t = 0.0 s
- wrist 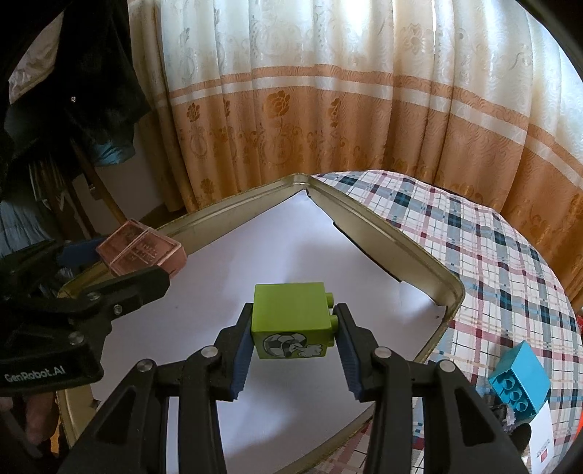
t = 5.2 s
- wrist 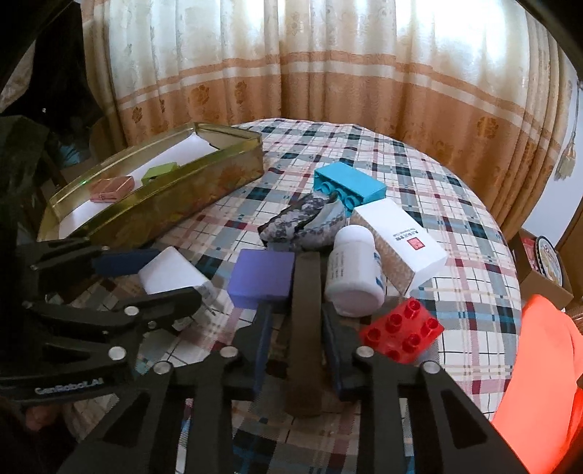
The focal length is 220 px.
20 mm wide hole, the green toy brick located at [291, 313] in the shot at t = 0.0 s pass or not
no
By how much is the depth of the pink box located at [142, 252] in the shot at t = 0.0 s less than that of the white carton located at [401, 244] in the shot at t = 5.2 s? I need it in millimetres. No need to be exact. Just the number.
27
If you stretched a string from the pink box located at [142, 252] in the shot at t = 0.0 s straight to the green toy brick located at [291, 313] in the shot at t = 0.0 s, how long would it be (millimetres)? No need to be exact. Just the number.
97
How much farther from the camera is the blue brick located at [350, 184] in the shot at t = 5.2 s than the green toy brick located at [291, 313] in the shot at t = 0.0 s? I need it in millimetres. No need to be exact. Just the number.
85
